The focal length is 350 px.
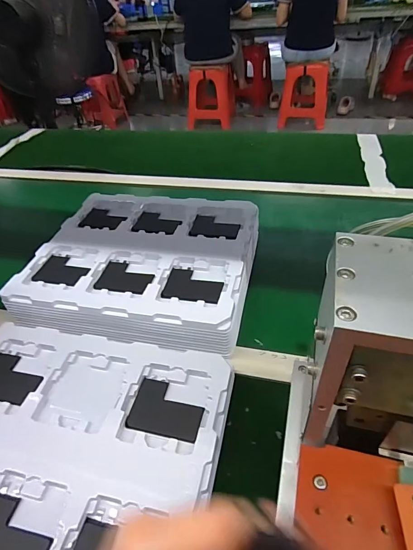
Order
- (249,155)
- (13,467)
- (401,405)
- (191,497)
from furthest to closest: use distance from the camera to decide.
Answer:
(249,155) > (13,467) > (191,497) > (401,405)

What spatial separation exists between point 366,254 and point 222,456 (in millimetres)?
266

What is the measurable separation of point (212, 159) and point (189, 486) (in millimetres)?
895

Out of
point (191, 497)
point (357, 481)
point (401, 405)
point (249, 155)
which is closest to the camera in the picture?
point (401, 405)

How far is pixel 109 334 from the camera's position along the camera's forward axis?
1.444ft

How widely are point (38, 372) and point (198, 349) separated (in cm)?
19.0

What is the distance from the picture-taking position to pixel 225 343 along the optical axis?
0.418 metres

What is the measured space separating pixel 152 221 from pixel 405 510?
49.0 cm

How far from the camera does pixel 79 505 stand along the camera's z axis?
307mm

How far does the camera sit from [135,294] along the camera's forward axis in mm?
460

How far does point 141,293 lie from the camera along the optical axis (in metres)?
0.457

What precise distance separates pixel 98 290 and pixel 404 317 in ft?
1.255

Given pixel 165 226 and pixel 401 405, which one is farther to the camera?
pixel 165 226

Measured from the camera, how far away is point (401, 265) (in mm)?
198

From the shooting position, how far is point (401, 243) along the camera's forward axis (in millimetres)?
209

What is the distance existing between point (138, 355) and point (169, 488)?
0.493ft

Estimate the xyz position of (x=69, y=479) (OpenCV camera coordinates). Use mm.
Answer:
(-128, 190, 325)

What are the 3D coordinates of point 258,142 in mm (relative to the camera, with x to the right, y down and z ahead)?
(142, -361, 949)

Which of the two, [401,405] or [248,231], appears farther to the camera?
[248,231]

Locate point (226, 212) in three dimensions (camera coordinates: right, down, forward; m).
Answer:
(0.034, -0.105, 0.587)

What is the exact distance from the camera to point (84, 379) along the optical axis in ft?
1.334

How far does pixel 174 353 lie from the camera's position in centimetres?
41.5

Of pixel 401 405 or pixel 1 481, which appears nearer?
pixel 401 405
